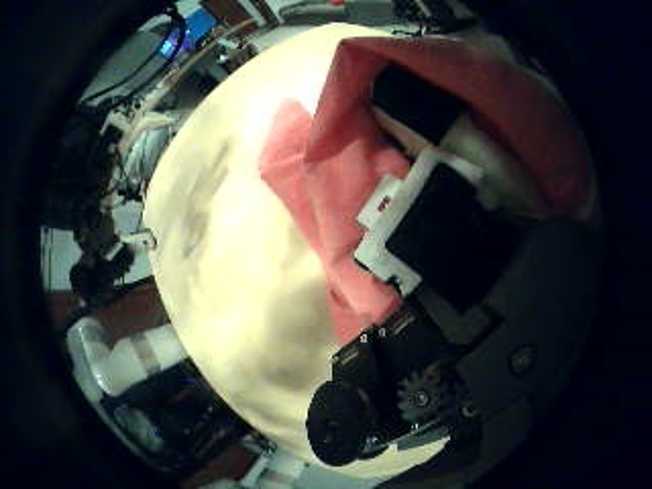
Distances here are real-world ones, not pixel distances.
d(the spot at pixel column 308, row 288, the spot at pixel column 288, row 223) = 6.7 cm.
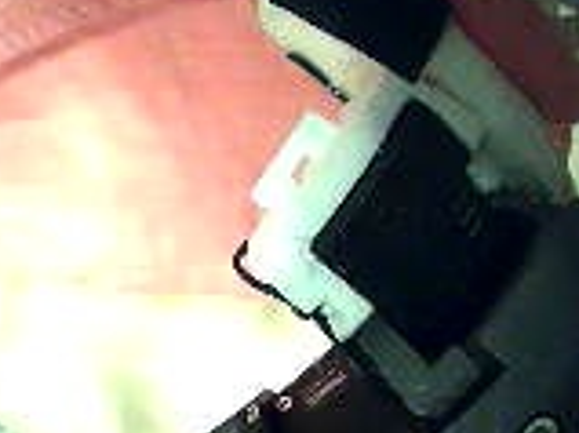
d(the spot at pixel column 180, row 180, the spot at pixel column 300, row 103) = 8.3 cm.
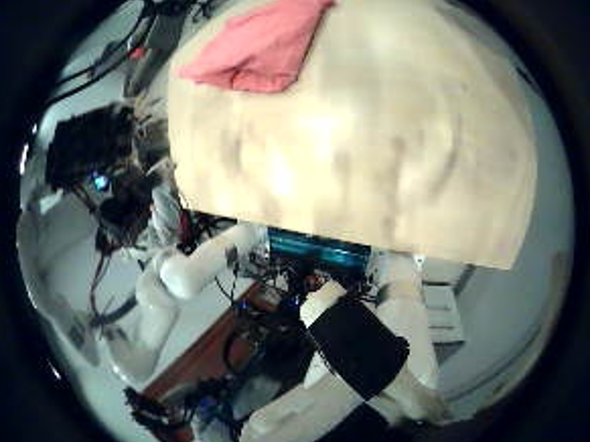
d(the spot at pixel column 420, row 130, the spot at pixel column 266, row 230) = 47.4 cm.
